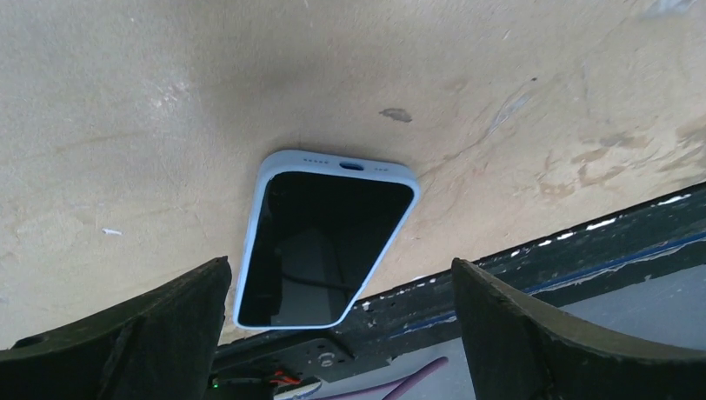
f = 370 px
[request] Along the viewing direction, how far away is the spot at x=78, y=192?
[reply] Looks like 16.2 cm.
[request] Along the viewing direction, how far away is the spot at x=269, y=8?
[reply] Looks like 11.8 cm.
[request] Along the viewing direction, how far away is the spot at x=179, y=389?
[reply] Looks like 10.4 cm.
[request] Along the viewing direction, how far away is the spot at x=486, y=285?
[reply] Looks like 10.8 cm.
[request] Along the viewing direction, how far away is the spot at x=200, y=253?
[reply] Looks like 20.4 cm.
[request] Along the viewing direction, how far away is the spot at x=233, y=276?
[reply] Looks like 22.7 cm.
